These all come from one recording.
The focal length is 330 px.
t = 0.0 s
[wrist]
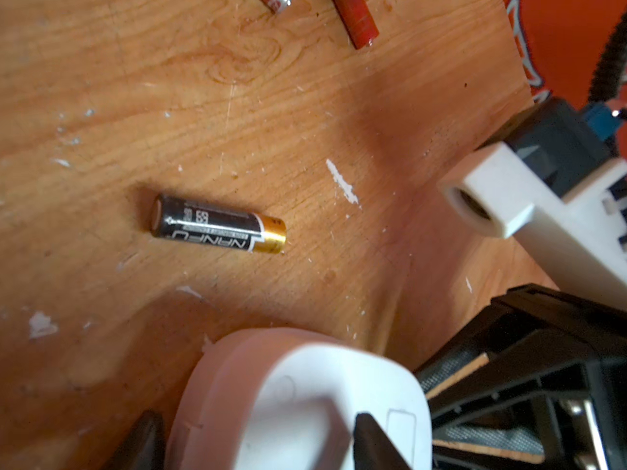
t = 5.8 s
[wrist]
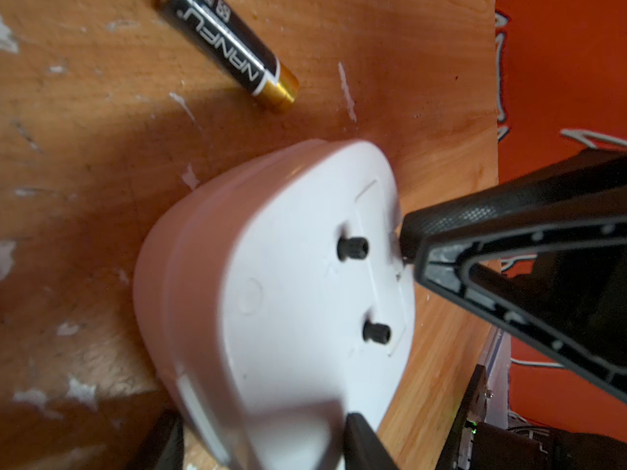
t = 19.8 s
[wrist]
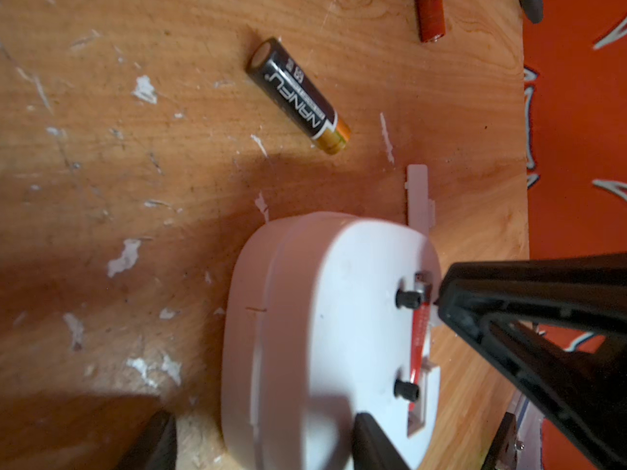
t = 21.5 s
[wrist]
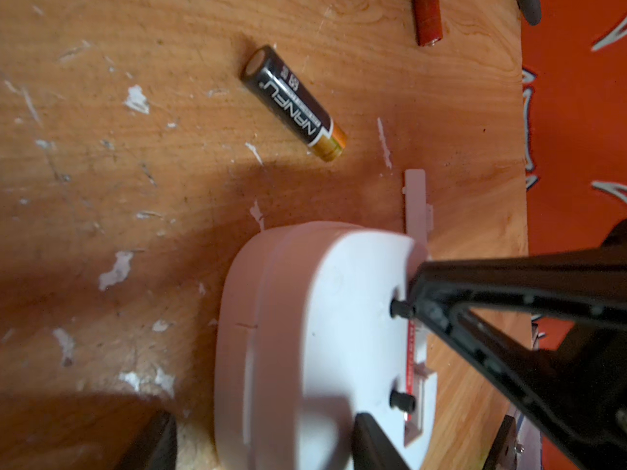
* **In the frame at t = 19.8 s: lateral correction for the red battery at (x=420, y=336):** 2.2 inches to the right.
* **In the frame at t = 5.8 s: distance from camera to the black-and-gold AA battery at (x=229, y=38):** 3.6 inches.
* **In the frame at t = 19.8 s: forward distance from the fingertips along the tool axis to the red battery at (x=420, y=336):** 1.2 inches.
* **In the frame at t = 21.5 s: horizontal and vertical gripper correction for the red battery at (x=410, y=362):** 2.0 inches to the right / 0.0 inches up.
